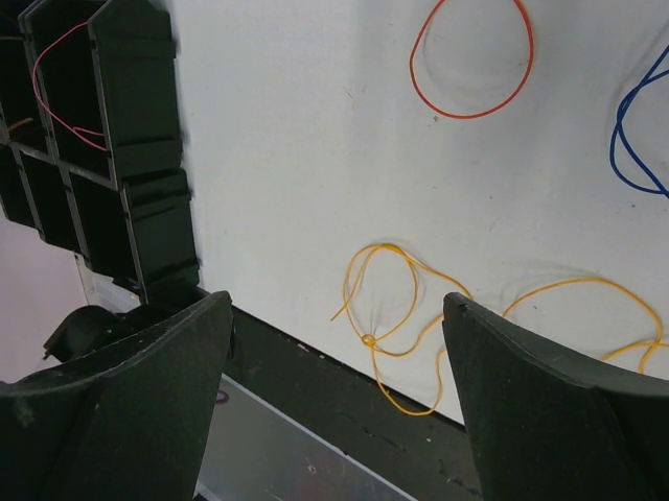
<question>Quick one: the spot at (236,144) or the spot at (69,237), which is farther out from the camera?
[1] the spot at (236,144) [2] the spot at (69,237)</question>
<answer>[2] the spot at (69,237)</answer>
<question>please estimate depth for the spot at (296,486)
[1] 0.125 meters [2] 0.059 meters [3] 0.265 meters [4] 0.558 meters</question>
<answer>[4] 0.558 meters</answer>
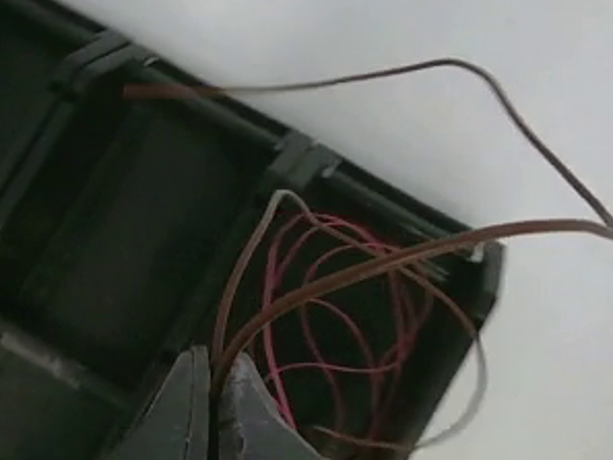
<question>please estimate depth for the spot at (155,322)
[1] 0.470 meters [2] 0.698 meters</question>
<answer>[1] 0.470 meters</answer>
